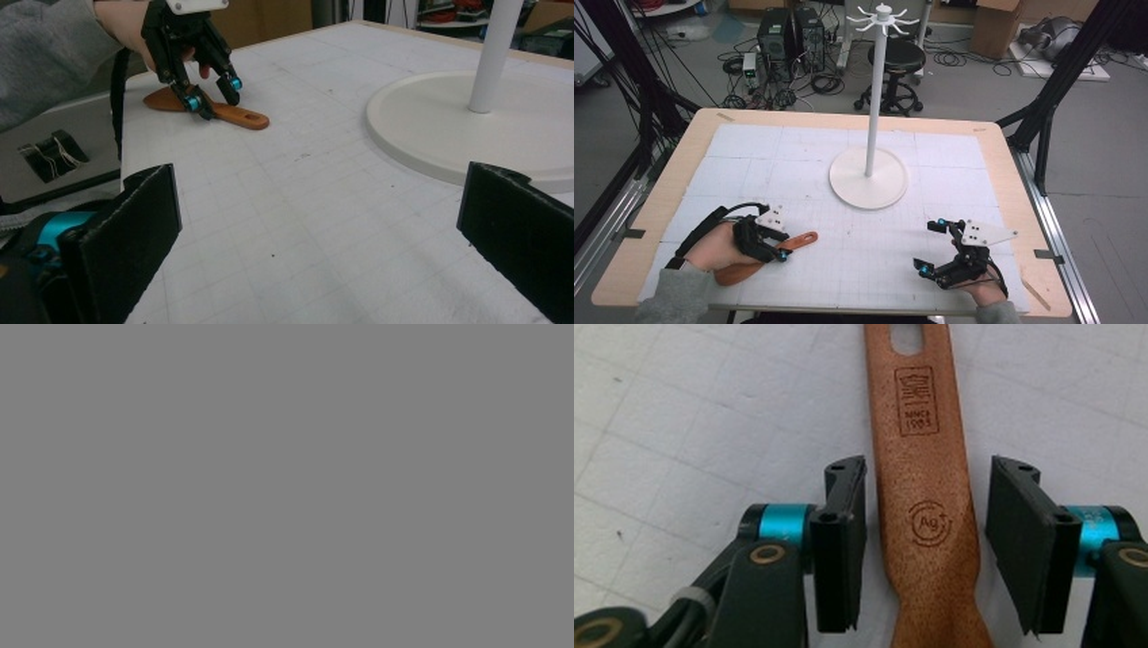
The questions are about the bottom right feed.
Please report the distance between the lens and the handle located at [923, 481]. Use metres. Reply in plain English.
Close to 0.103 m.
Can you tell how far pixel [758, 567] is from the camera (metres)? Reply in plain English.
Around 0.066 m.
Can you tell how far pixel [1024, 411] is from the camera (metres)? Reply in plain English.
Roughly 0.113 m from the viewpoint.
